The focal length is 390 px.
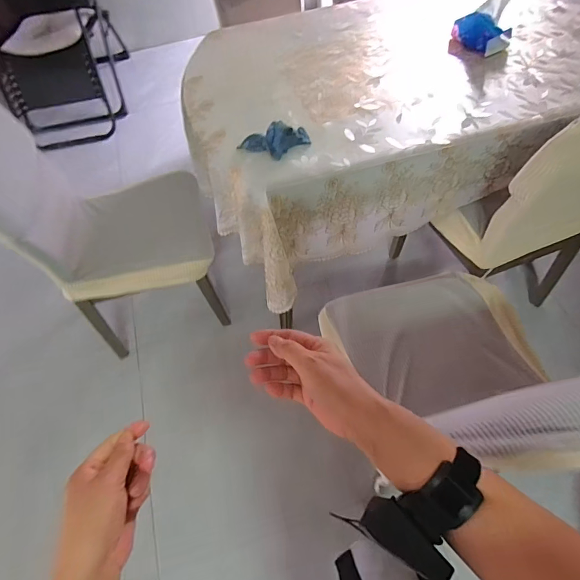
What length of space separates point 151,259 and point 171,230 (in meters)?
0.108

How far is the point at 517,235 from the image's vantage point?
3.252 feet

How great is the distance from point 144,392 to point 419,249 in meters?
1.291

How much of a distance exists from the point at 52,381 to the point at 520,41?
204.5cm

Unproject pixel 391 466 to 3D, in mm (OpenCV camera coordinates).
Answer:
(84, 146, 325)

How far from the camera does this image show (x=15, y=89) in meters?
2.003

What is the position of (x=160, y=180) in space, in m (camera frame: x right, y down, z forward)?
(-0.381, -0.322, 1.158)

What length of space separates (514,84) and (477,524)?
1.045 meters

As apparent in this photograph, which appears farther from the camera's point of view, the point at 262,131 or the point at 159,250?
the point at 159,250

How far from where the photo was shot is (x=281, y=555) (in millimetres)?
1187

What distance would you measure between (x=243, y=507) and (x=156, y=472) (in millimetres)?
300

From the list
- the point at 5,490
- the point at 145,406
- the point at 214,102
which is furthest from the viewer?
the point at 5,490

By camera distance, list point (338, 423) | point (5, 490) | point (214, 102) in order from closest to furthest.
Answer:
point (338, 423), point (214, 102), point (5, 490)

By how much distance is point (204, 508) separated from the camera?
121.2 cm

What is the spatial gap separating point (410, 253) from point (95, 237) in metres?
1.304

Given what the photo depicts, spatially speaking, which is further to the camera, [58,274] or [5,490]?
[5,490]

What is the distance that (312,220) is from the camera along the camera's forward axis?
986 millimetres

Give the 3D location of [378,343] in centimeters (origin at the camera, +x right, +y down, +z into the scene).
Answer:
(20.6, 12.3, 91.3)

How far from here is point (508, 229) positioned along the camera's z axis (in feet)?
3.178

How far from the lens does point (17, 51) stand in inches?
76.67

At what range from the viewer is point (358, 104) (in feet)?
3.228

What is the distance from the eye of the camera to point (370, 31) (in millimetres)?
1187

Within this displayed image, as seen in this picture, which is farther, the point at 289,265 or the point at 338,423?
the point at 289,265
